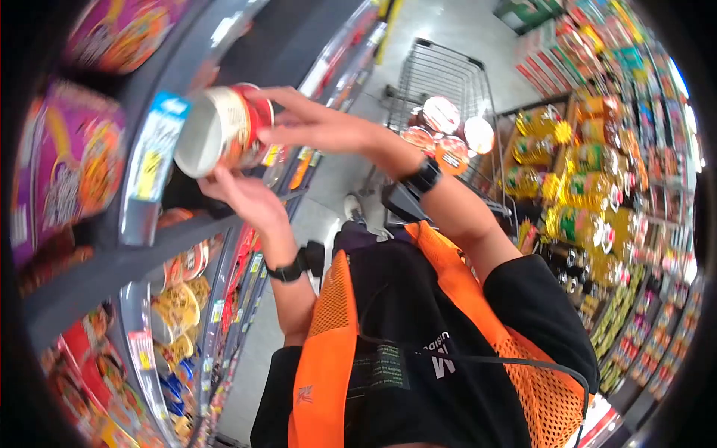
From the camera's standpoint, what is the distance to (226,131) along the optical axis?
217 millimetres

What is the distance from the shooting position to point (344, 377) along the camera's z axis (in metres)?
0.210

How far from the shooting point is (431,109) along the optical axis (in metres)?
0.725

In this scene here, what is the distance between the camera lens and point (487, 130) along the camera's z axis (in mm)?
762

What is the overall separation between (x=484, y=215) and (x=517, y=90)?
1772 mm

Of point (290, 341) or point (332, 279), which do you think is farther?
point (332, 279)

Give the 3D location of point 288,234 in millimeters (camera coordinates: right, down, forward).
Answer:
(-112, 18, 340)

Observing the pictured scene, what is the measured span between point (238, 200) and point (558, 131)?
50.52 inches

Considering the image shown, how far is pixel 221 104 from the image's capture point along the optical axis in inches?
8.19

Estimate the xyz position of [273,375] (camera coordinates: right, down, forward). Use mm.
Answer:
(-152, 261, 310)

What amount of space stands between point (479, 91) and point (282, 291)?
1.085m

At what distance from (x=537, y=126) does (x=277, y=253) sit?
4.371 feet

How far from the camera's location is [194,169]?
9.78 inches

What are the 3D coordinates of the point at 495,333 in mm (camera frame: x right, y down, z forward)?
(140, 116, 190)

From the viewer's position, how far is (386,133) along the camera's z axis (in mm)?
273

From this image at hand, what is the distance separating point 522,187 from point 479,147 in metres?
0.464

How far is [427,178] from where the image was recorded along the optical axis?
293 millimetres

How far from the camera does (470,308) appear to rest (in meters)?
0.242

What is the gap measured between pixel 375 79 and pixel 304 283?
1460mm
